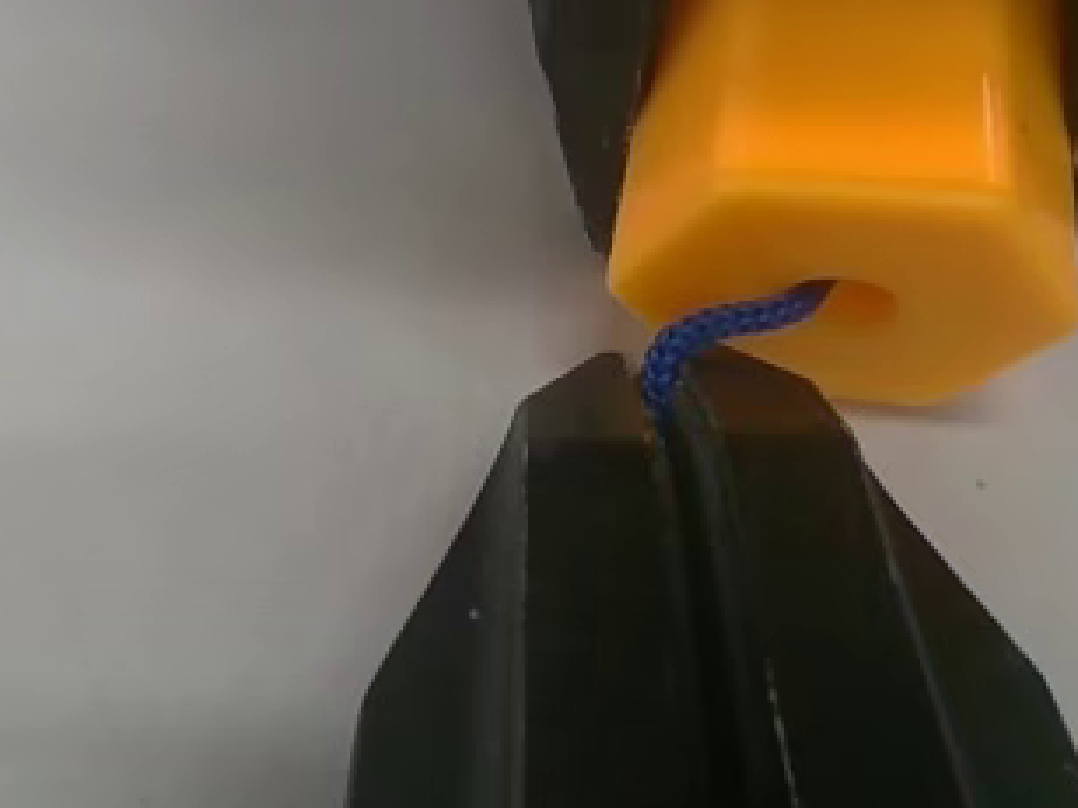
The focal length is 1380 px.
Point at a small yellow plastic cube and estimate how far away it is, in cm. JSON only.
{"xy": [845, 145], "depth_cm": 8.5}
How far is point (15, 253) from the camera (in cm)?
11.3
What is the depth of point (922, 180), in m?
0.084
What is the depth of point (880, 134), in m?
0.085
